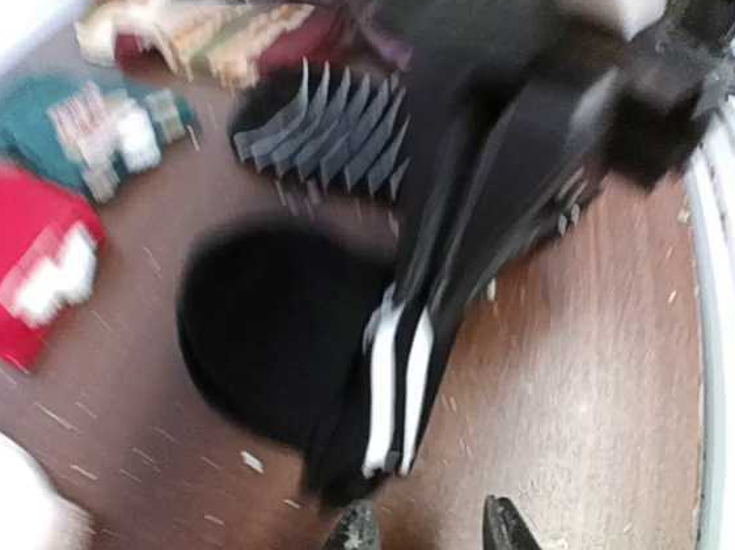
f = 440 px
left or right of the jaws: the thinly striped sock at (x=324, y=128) left
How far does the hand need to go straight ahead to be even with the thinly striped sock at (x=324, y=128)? 16.4 centimetres
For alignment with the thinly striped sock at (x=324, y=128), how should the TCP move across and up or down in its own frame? left 5.6 centimetres, up 7.4 centimetres
